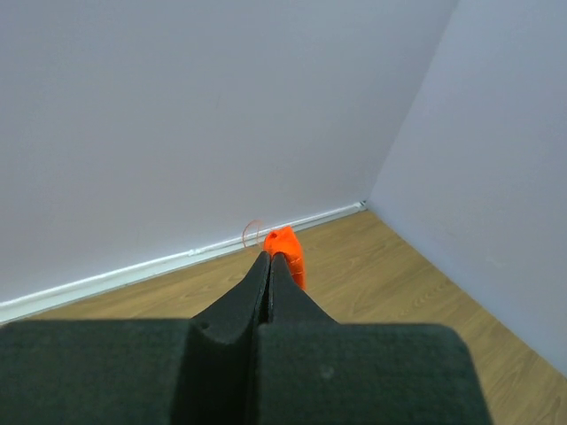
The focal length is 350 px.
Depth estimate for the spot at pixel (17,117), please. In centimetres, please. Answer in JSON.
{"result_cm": 40.5}
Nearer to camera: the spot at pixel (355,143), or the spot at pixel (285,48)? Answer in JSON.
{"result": "spot at pixel (285,48)"}
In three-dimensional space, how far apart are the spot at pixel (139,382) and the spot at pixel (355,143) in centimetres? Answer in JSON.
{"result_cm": 85.6}
